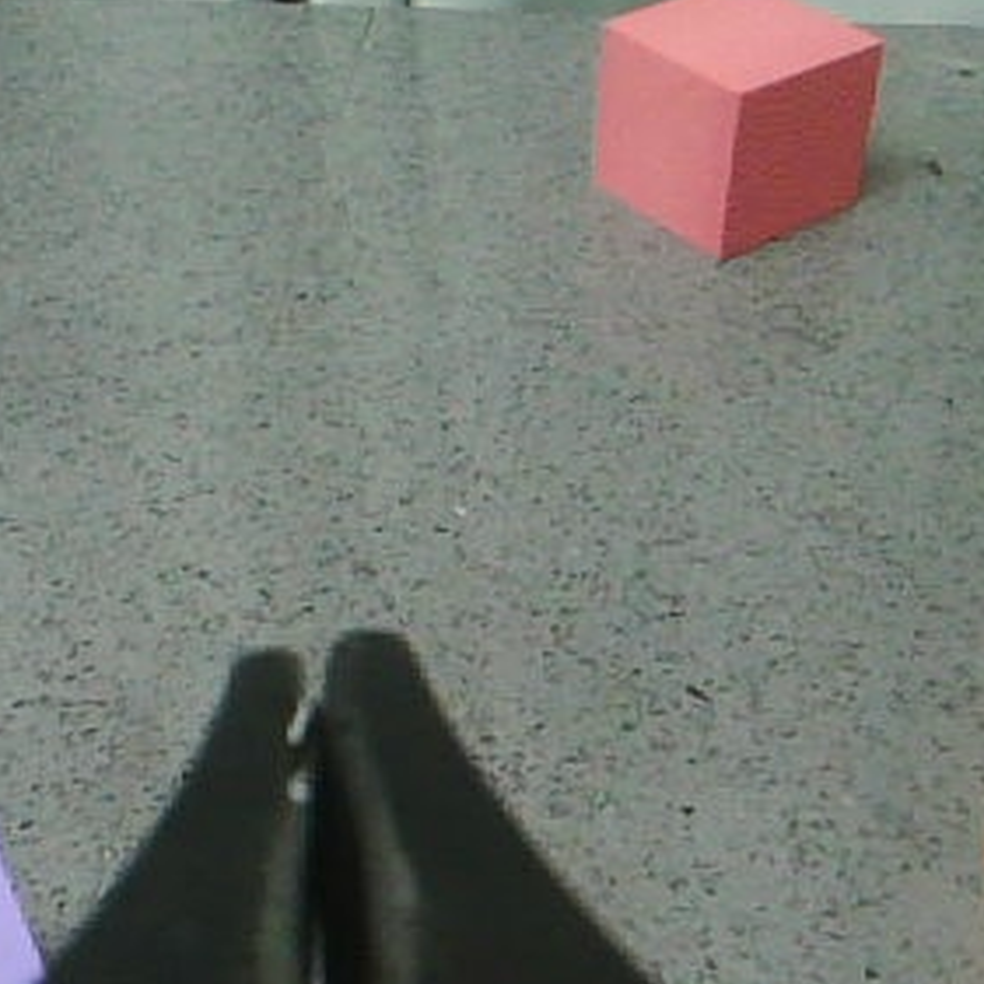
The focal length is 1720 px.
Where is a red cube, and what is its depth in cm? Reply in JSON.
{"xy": [733, 89], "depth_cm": 50.7}
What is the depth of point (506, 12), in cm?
69.0
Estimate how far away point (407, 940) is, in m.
0.08
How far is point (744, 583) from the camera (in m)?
0.42
